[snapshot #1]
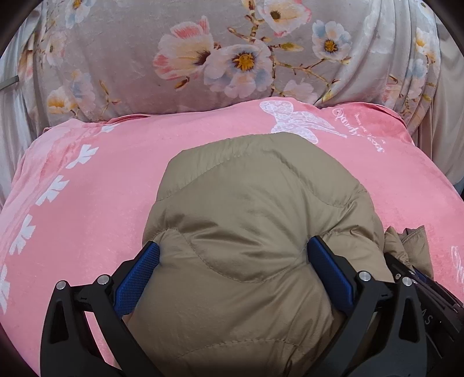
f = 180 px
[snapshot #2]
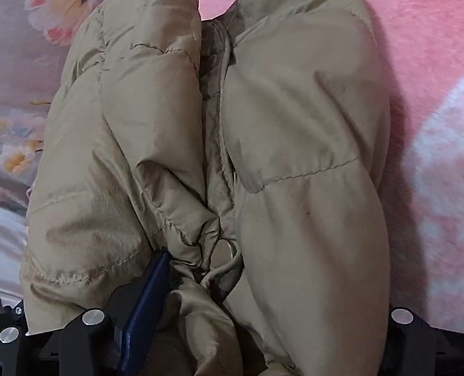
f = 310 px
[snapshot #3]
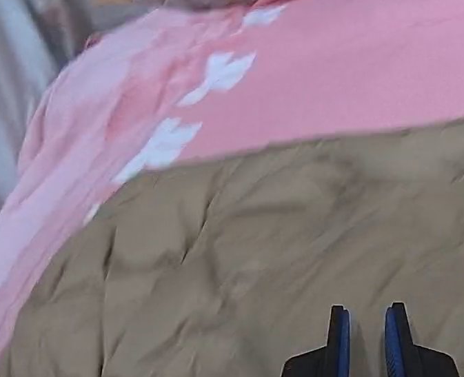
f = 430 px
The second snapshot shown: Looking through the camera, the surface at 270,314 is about 0.084 m away.
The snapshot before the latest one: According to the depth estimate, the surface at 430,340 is 0.061 m from the camera.
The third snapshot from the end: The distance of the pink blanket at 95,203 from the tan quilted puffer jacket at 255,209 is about 0.283 m.
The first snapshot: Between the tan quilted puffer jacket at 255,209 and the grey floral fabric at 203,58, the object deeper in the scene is the grey floral fabric.
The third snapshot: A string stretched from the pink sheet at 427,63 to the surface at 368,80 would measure 0.057 m.
